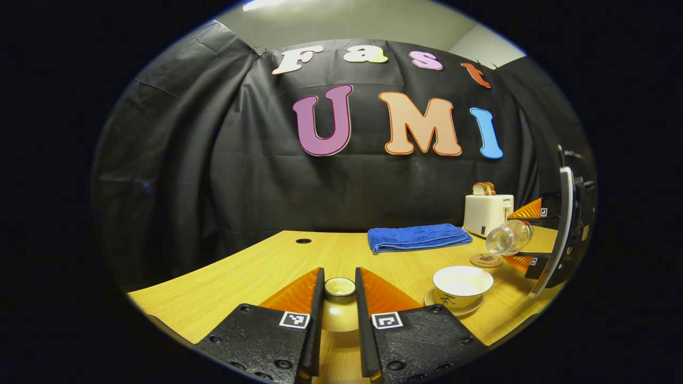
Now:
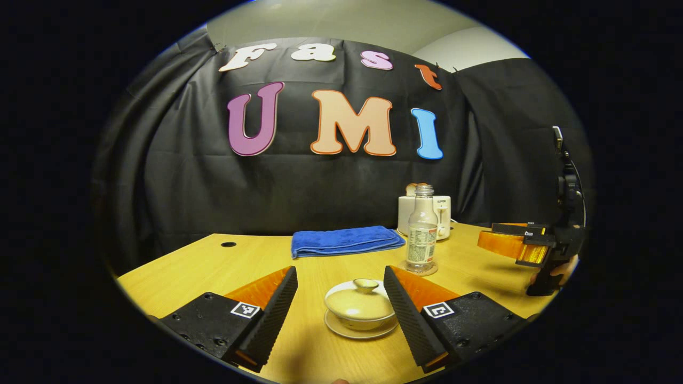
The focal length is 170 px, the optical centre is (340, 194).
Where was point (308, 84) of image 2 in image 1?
[370, 86]
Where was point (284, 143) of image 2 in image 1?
[358, 144]
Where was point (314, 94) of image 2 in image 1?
[380, 96]
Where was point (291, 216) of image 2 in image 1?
[365, 214]
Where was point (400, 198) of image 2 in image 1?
[467, 197]
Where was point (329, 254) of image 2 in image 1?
[407, 249]
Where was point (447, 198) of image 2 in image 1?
[511, 197]
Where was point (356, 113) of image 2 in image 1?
[422, 114]
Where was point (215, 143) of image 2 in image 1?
[285, 143]
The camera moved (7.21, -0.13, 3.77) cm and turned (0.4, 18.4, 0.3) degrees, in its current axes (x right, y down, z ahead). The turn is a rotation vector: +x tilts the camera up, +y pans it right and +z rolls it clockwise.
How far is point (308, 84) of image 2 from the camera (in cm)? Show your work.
Match in image 1: (370, 86)
Lens distortion: too large to triangulate
Depth by eye: about 58.0 cm
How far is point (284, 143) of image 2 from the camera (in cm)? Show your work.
Match in image 1: (358, 144)
Lens distortion: too large to triangulate
Depth by eye: about 58.8 cm
